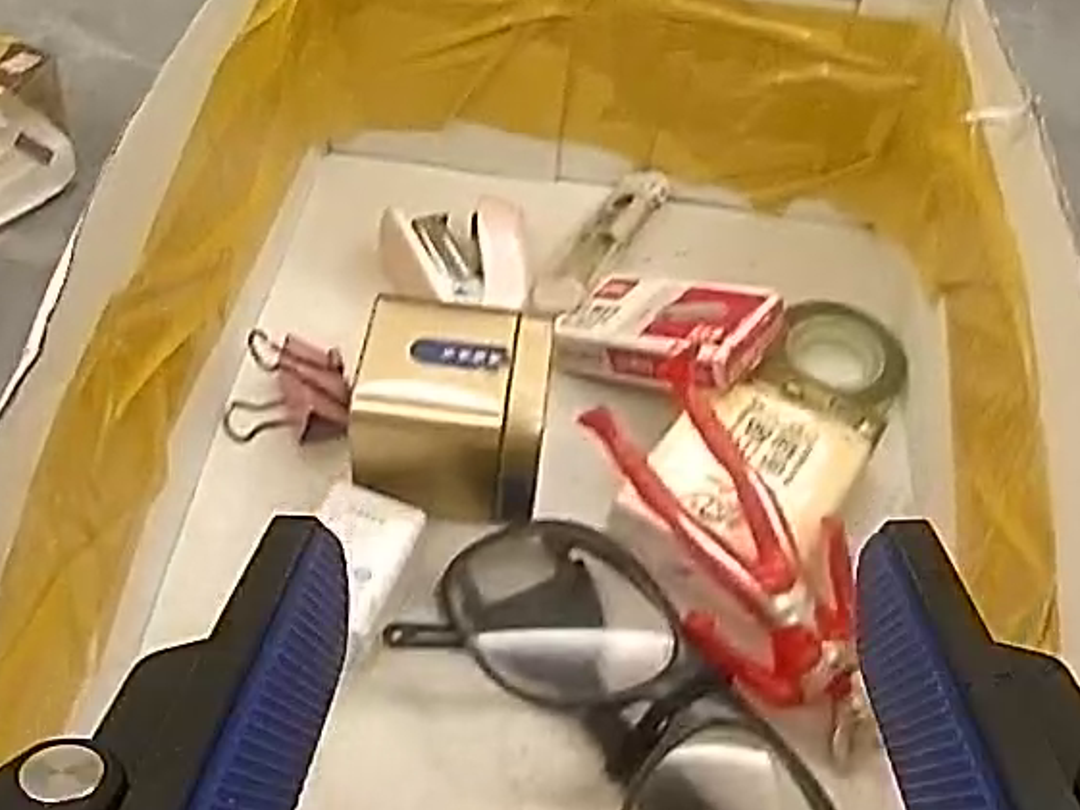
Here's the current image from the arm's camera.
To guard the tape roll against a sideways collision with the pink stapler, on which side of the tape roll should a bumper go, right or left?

left

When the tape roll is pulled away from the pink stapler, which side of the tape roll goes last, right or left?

left

